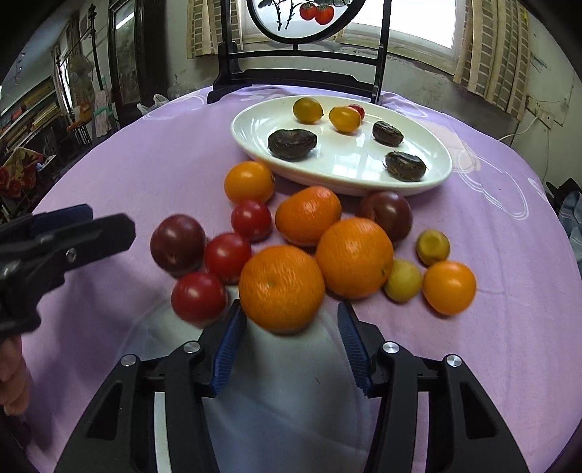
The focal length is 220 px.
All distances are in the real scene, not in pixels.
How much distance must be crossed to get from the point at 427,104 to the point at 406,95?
0.338 ft

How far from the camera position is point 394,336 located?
0.12 m

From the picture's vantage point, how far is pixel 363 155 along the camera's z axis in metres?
0.23

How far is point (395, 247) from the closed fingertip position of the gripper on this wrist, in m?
0.09

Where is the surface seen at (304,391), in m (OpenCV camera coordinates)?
(0.006, 0.074, 0.099)

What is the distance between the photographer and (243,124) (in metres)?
0.23

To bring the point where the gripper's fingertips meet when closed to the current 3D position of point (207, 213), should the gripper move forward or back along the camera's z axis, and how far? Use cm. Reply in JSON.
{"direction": "forward", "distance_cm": 4.6}

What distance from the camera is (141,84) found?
0.89 meters

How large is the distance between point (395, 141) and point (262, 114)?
0.18m

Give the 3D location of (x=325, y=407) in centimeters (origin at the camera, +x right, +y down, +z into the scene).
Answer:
(1.7, 8.2, 9.3)

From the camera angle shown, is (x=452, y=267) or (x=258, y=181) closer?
(x=452, y=267)

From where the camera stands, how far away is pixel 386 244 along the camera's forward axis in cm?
11.3

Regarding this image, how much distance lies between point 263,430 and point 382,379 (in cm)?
6.9

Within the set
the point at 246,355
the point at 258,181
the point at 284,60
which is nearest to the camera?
the point at 246,355

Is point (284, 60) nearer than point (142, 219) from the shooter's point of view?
No

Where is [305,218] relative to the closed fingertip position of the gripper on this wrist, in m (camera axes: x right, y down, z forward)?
(0.006, -0.054, 0.002)

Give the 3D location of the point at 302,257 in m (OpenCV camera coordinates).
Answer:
(0.005, 0.005, 0.109)

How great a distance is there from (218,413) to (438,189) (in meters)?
0.28

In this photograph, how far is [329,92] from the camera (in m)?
0.40

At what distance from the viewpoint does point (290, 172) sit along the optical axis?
6.25 inches

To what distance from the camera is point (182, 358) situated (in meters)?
0.07

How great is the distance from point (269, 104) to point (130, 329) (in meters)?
0.31

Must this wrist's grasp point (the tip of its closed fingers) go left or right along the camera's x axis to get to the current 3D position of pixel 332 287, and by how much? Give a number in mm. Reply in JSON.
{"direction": "right", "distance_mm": 21}

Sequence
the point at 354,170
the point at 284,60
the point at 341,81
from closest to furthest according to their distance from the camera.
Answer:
the point at 354,170 < the point at 341,81 < the point at 284,60

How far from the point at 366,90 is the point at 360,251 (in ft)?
1.28

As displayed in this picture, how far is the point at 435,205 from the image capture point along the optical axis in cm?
18.8

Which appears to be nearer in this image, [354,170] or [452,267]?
[452,267]
